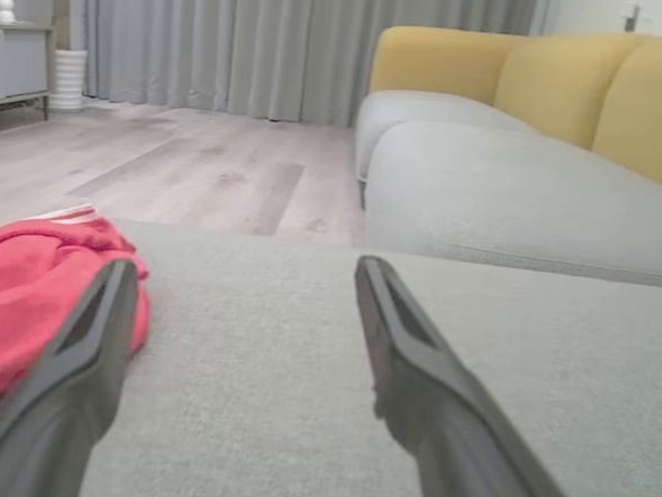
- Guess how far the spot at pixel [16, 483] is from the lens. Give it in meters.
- 0.058 meters.
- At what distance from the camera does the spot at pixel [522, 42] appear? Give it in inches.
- 105.5 inches.
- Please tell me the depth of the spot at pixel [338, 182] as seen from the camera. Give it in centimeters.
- 232.4 centimeters.
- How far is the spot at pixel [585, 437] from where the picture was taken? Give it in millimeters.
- 306 millimeters.
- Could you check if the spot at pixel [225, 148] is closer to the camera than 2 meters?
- No.
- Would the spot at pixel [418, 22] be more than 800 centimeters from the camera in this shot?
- No.
